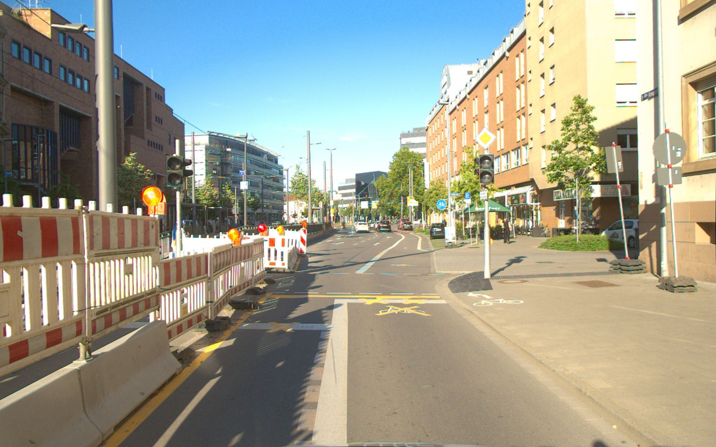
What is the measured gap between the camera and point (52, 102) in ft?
190

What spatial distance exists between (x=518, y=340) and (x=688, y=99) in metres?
8.27

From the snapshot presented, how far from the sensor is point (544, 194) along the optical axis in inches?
2043

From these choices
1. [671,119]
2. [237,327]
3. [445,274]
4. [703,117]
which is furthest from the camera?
[445,274]

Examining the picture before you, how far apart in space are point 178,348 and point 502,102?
60875mm

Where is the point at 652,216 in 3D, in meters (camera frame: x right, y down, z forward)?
(6.98, -0.06, 14.56)

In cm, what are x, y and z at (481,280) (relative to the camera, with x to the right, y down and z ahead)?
(295, 145, 1512)

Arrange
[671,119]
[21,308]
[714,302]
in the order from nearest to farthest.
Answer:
[21,308]
[714,302]
[671,119]

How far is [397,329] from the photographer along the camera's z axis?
8634 millimetres

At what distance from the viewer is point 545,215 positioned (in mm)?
51810

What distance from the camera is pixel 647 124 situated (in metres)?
14.7

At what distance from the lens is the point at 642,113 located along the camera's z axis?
15.0 metres

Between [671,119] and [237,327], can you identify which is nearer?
[237,327]

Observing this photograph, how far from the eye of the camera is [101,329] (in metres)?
4.60

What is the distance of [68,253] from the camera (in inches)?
164

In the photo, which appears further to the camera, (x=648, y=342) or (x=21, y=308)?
(x=648, y=342)

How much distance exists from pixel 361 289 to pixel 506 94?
168ft

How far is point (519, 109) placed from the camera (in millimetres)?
56283

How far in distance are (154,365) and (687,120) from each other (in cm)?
1206

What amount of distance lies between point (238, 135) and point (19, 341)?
22580mm

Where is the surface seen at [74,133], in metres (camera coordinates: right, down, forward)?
(-31.28, -8.93, 65.15)

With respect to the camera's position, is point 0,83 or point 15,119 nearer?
point 0,83

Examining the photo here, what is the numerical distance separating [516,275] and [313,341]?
9.34m
